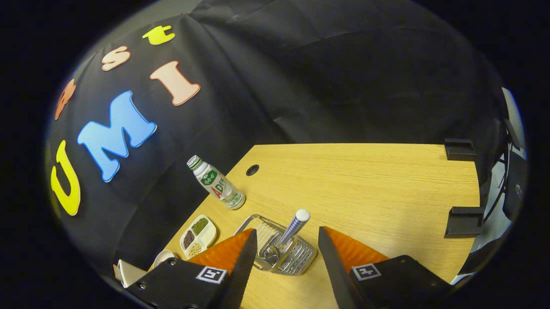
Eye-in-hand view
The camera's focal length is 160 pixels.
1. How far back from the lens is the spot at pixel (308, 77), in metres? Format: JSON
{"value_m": 0.632}
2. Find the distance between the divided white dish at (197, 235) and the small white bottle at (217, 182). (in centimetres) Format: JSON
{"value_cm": 20.3}
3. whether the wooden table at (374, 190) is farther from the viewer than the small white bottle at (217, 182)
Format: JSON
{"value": false}
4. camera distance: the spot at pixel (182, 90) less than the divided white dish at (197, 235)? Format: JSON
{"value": false}
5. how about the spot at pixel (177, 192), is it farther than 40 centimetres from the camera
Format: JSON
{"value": true}
